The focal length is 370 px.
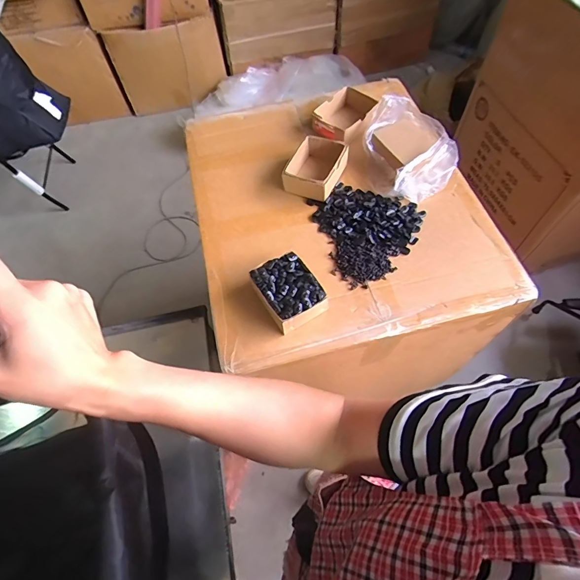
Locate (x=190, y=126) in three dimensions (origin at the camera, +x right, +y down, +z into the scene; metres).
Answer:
(-0.255, -0.419, 0.952)

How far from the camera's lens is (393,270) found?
732 millimetres

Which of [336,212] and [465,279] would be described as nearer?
[465,279]

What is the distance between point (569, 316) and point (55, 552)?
1.811 metres

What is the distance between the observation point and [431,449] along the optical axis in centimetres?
26.9

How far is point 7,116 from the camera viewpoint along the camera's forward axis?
1.496m

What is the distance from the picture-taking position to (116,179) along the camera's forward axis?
2106 mm

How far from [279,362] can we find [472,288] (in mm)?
393

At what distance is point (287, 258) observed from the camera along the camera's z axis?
68.7cm

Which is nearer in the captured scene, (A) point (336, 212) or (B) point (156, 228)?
(A) point (336, 212)

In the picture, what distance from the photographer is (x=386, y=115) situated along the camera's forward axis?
2.935 feet

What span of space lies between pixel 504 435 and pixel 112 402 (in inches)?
10.49

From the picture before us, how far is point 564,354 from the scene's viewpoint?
5.287 feet

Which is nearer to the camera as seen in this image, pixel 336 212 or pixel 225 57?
pixel 336 212

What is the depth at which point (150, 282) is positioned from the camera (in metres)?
1.688

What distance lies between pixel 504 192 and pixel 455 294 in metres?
1.240

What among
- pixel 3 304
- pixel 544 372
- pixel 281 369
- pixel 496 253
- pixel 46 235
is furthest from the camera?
pixel 46 235

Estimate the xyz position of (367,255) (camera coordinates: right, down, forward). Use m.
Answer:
(0.153, -0.068, 0.737)

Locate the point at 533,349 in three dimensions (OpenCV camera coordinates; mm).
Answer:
(1074, 262, 1633)

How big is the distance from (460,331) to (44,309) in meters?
0.698

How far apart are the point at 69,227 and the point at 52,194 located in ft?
0.707

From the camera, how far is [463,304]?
0.693 metres

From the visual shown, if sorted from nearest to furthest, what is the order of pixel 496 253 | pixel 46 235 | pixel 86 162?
pixel 496 253 → pixel 46 235 → pixel 86 162
